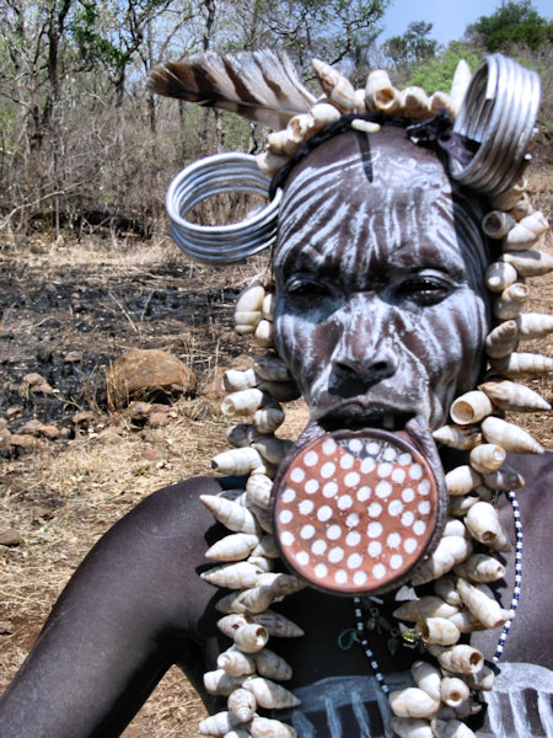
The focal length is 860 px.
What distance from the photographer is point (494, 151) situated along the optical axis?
1.29 m

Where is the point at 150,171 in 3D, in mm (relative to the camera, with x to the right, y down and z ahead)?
(-1702, -2666, 11617)

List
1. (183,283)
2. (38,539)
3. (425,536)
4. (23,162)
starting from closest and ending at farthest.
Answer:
(425,536), (38,539), (183,283), (23,162)

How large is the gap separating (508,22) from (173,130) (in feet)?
67.9

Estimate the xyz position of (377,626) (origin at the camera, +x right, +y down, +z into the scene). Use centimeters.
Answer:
(17, 43, 143)

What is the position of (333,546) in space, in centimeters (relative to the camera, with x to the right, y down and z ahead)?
(8, 26, 127)

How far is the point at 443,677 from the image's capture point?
135 cm

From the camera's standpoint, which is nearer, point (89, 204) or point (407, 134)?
point (407, 134)

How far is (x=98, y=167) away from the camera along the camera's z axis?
11.3m

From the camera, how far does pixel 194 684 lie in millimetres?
1694

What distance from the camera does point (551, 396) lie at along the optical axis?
16.3ft

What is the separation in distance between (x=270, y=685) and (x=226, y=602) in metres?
0.15

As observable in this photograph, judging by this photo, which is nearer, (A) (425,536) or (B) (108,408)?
(A) (425,536)

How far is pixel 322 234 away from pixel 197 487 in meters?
0.56

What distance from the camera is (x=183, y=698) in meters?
3.01

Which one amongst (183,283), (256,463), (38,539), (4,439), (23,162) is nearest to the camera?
(256,463)

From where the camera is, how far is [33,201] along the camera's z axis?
10.4 meters

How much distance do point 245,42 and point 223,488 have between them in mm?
13137

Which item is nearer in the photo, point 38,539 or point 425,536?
point 425,536

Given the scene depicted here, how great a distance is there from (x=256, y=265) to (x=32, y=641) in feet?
18.3

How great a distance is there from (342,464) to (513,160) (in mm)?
527

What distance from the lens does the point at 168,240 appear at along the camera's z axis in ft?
33.6

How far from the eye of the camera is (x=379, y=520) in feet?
4.17
